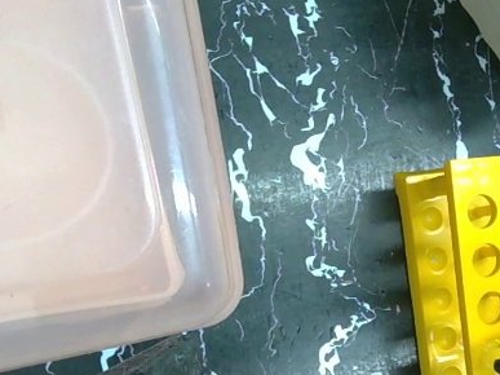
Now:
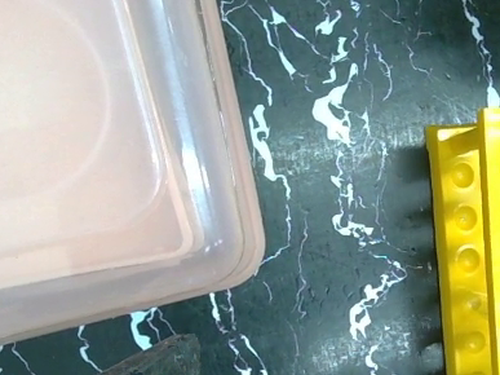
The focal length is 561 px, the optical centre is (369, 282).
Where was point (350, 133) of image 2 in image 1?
[326, 179]
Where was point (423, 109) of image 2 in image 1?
[395, 158]
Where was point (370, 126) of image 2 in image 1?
[345, 172]
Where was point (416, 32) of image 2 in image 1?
[391, 87]
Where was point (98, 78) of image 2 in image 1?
[102, 130]
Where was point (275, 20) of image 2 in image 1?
[258, 69]
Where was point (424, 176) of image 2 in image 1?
[395, 219]
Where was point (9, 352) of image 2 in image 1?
out of view
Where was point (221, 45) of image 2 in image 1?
[210, 95]
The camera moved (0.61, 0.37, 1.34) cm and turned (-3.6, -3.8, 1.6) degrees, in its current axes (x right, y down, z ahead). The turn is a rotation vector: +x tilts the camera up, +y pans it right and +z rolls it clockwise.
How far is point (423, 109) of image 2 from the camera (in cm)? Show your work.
Match in image 1: (395, 158)
Lens distortion: small
Without the rotation = (395, 158) rotated by (3.6, 3.8, -1.6) degrees = (429, 118)
Parallax in y = 118 - 109 = 9 px, too small to triangulate
Depth ≈ 41.6 cm
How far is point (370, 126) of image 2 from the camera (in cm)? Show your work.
Match in image 1: (345, 172)
Lens distortion: small
Without the rotation = (345, 172) rotated by (3.6, 3.8, -1.6) degrees = (379, 135)
Parallax in x = 379 - 370 = 9 px, too small to triangulate
Depth ≈ 40.8 cm
